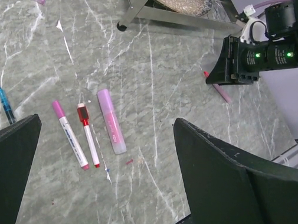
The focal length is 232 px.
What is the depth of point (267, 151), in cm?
59.4
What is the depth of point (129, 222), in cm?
37.6
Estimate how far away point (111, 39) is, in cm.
49.7
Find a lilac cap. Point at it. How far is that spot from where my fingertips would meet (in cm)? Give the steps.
Where the fingertips would meet: at (106, 122), depth: about 14.9 cm
Lilac cap: at (104, 99), depth: about 41.7 cm
Ahead = object depth - fingertip depth = 41.7 - 14.9 = 26.8 cm
Right of the fingertips: about -1.4 cm
Down from the fingertips: about -0.9 cm
Distance = sqrt(ahead^2 + right^2 + down^2) = sqrt(26.8^2 + (-1.4)^2 + (-0.9)^2) = 26.9 cm
